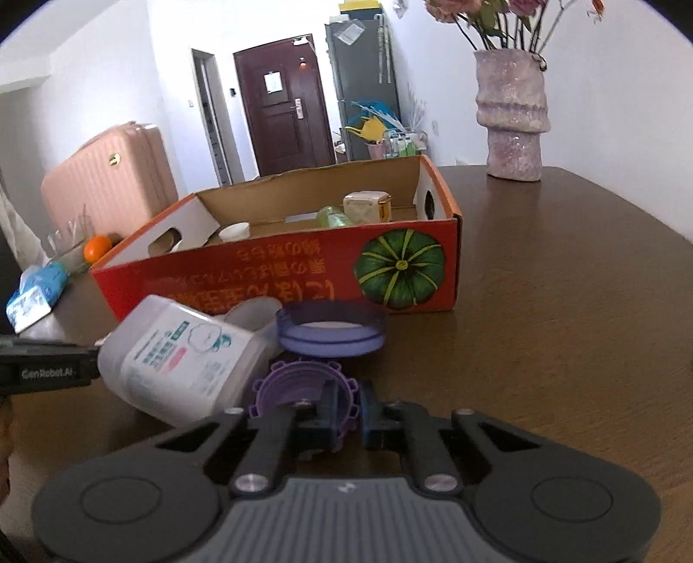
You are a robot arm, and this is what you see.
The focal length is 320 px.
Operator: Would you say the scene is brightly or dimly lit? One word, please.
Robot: Brightly
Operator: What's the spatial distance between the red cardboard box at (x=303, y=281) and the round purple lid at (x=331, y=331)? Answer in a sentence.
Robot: The round purple lid at (x=331, y=331) lies at a distance from the red cardboard box at (x=303, y=281) of about 0.070 m.
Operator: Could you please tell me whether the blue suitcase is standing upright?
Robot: The suitcase is pink, and it's upright.
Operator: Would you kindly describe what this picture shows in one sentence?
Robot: A black gripper is in front of a dark table holding a red cardboard box, a white container, purple round items and a vase of flowers, with a door in the background.
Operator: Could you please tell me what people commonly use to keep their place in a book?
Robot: A bookmark
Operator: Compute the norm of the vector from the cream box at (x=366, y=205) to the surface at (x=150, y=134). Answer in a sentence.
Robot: The straight-line distance between the cream box at (x=366, y=205) and the surface at (x=150, y=134) is 0.519 m.
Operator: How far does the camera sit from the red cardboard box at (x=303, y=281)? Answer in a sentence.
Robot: Seen from the camera, the red cardboard box at (x=303, y=281) lies at a depth of 0.218 m.
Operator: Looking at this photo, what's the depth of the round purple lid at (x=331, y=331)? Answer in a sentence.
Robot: The round purple lid at (x=331, y=331) has a depth from the camera of 0.159 m.
